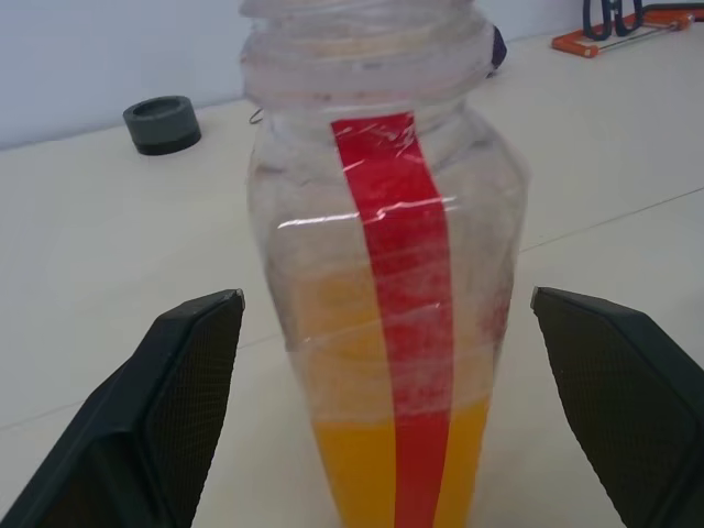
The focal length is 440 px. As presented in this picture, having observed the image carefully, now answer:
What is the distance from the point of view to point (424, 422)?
86 millimetres

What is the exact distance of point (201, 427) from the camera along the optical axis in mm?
74

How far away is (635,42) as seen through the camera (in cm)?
54.1

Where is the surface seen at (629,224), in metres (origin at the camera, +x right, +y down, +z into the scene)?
(0.169, -0.025, 0.262)

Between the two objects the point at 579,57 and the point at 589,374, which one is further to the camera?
the point at 579,57

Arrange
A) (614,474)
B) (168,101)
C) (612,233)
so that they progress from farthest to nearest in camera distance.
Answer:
(168,101) > (612,233) > (614,474)

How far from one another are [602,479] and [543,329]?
1.19 inches

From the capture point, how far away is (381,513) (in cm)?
10.0

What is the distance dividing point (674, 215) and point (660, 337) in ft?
0.823

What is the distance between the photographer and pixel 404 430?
86 mm

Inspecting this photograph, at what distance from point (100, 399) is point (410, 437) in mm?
56

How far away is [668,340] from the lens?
0.227 ft

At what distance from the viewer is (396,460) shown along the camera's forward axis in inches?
3.49

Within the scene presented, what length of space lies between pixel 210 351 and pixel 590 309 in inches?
2.77

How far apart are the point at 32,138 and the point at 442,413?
52.3 cm

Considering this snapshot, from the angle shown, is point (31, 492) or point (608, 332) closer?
point (31, 492)

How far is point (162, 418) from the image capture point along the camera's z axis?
6.1 centimetres

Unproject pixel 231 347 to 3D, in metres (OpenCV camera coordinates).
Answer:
(-0.025, 0.017, 0.091)

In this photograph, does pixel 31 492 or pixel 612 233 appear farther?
pixel 612 233

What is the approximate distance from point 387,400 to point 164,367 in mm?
43

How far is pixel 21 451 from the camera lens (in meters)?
0.180

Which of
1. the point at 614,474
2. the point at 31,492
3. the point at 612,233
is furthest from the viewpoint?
the point at 612,233

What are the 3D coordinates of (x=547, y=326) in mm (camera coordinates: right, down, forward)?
(42, 13, 94)
